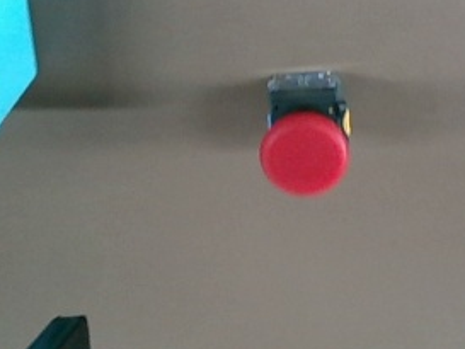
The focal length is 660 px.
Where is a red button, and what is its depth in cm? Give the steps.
Pixel: (304, 148)
Edge pixels: (259, 154), (348, 154)
Size in pixels = 348 − 259 = 89 px
Real size ≈ 4.0 cm
Distance from the camera = focal length × real size / size in pixels = 660 × 4.0 / 89 = 29.7 cm
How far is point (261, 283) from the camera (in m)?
0.403
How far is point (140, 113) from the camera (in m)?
0.363
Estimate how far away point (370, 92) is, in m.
0.363
